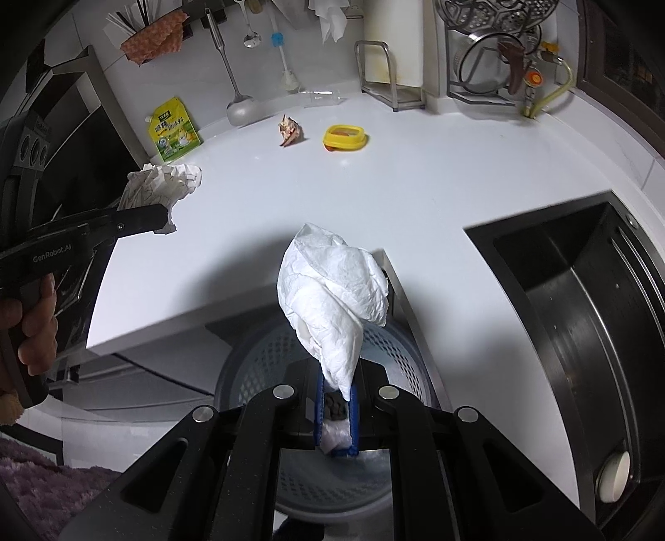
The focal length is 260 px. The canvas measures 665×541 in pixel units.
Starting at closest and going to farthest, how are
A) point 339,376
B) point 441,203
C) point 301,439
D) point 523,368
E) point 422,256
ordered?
point 301,439 → point 339,376 → point 523,368 → point 422,256 → point 441,203

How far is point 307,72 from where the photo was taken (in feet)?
1.681

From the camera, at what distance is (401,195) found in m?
0.296

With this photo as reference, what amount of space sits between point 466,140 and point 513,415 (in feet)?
1.408

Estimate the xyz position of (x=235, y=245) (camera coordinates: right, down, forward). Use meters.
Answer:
(-0.122, -0.047, 0.299)

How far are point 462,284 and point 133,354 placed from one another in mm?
513

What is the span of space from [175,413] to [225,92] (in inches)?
41.78

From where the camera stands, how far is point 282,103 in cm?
56.7

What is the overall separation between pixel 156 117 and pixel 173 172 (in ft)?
2.064

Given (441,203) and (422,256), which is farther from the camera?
(441,203)

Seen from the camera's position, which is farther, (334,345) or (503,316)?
(503,316)

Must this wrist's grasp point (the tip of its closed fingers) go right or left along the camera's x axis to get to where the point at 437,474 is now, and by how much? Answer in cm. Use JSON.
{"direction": "right", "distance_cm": 2.3}

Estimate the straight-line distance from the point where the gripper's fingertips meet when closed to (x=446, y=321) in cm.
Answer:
12.1

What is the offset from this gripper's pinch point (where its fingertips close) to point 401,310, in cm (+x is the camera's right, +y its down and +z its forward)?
(6.2, -1.1, 10.5)

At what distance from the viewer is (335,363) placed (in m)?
0.088

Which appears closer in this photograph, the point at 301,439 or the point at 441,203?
the point at 301,439

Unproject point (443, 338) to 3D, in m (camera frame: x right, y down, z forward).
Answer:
(0.091, 0.046, 0.195)

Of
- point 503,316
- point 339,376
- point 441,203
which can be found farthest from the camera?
point 441,203

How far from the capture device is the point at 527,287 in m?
0.202

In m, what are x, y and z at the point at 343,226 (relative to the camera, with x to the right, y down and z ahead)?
(0.011, -0.064, 0.283)

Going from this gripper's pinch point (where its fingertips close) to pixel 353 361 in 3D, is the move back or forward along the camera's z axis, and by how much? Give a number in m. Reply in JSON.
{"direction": "back", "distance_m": 0.040}

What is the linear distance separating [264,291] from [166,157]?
0.619 m

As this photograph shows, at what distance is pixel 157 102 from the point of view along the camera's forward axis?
1.441ft

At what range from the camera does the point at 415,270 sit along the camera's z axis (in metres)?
0.236

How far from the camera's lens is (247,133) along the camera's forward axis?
52.8 cm

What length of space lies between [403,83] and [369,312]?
507 mm

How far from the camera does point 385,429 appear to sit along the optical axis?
66mm
